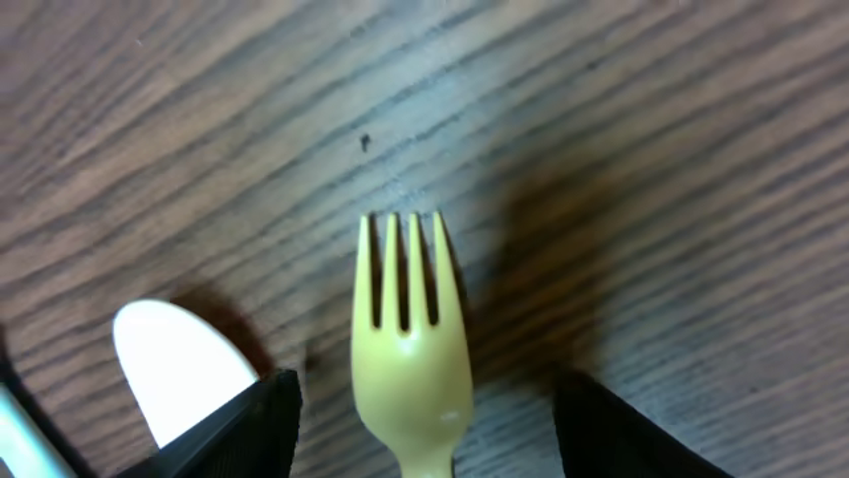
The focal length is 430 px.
What's the distance from the claw tips to the yellow fork near (409, 359)? A rough figure will do. Reply in plain English. -> Around 0.01 metres, I'd say.
